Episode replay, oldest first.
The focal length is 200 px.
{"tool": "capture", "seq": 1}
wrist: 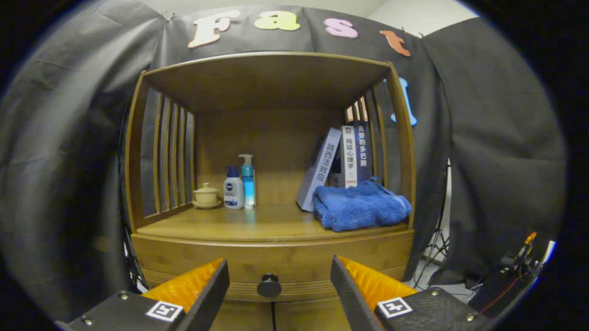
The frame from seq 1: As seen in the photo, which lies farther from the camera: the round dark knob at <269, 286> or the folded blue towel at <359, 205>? folded blue towel
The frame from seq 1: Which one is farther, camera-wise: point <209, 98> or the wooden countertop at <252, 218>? point <209, 98>
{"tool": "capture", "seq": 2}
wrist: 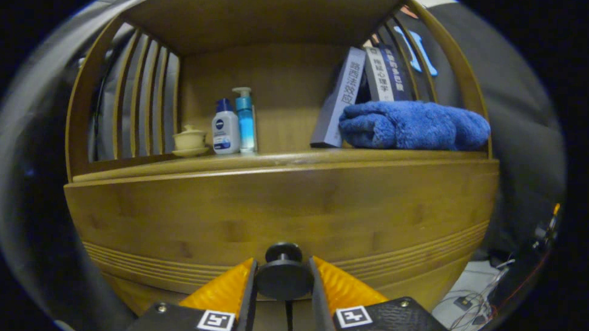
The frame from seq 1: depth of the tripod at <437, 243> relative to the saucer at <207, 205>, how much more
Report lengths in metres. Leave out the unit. 0.436
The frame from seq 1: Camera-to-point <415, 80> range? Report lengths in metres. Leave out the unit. 0.839
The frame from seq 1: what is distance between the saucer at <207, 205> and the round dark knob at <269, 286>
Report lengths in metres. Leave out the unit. 0.364
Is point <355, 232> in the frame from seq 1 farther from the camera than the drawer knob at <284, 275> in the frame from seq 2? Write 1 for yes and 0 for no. 1
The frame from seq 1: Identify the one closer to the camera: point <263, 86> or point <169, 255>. point <169, 255>
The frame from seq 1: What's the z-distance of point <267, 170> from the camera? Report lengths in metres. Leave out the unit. 0.644
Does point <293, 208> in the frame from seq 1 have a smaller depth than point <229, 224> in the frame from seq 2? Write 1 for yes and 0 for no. 0
